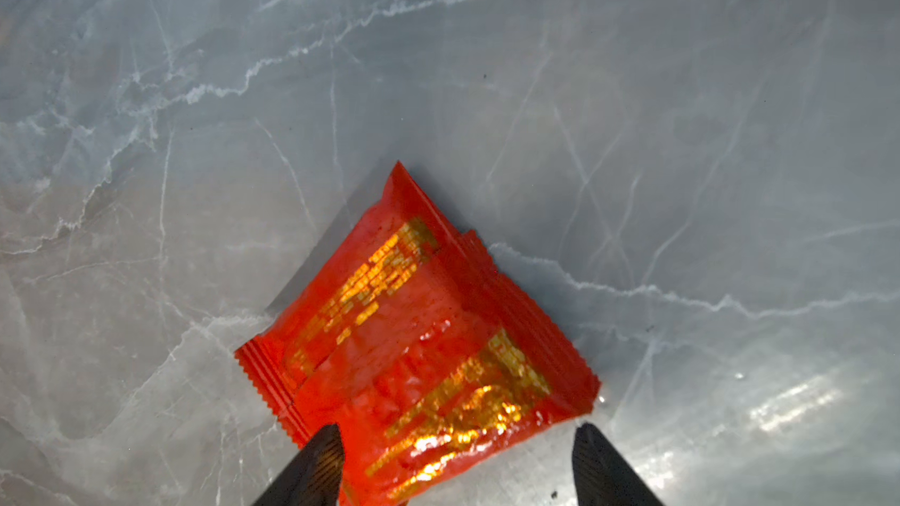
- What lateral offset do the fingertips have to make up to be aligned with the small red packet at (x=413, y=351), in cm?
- 1.3cm left.
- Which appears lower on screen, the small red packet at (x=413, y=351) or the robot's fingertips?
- The robot's fingertips are lower in the frame.
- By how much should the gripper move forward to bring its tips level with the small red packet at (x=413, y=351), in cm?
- Around 1.6cm forward.
